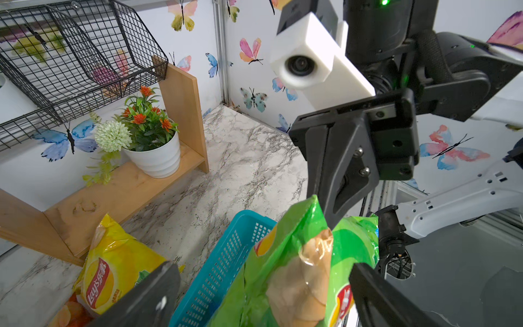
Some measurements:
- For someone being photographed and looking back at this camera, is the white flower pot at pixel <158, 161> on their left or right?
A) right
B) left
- A)
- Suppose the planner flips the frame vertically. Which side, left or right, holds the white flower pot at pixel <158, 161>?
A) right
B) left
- B)
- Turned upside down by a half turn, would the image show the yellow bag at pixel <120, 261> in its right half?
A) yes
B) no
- A)
